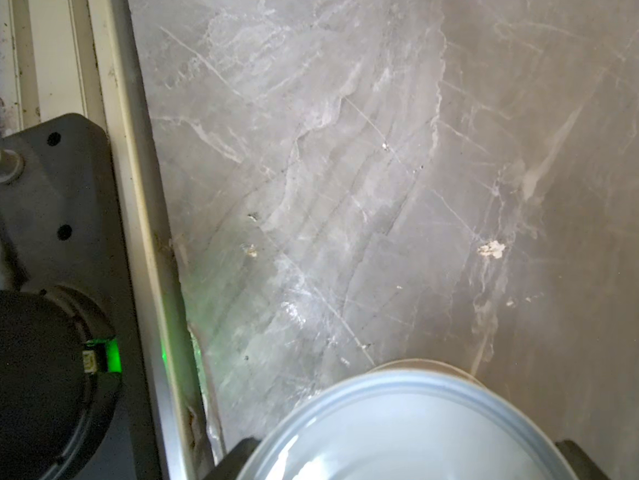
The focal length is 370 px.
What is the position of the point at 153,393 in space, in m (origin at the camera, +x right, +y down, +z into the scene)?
(-0.058, 0.052, 0.149)

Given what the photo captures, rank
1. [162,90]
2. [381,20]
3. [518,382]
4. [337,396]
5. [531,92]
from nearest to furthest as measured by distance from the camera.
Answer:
[337,396]
[518,382]
[531,92]
[381,20]
[162,90]

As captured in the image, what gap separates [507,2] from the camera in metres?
0.148

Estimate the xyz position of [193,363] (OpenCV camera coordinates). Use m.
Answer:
(-0.045, 0.043, 0.150)

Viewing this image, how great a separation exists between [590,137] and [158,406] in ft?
0.612

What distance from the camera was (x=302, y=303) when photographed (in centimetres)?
14.2

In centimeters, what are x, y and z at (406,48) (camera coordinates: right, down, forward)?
(3.8, -7.7, 15.6)

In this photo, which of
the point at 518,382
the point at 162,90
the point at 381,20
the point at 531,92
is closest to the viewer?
the point at 518,382

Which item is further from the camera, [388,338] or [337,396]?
[388,338]

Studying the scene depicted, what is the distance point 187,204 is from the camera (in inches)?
6.54

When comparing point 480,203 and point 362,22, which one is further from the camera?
point 362,22

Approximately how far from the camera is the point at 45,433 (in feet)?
0.439

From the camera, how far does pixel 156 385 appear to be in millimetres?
149

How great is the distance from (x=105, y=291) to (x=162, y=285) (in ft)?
0.059

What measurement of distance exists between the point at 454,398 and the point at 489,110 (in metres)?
0.115

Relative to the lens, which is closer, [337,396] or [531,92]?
[337,396]

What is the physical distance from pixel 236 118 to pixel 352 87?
5.1 centimetres

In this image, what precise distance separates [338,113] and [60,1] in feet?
0.493

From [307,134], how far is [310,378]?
0.090m

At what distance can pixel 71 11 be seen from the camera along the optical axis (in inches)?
8.15

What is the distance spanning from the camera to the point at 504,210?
128 mm

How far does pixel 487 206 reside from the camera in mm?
131

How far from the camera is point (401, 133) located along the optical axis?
0.147 m
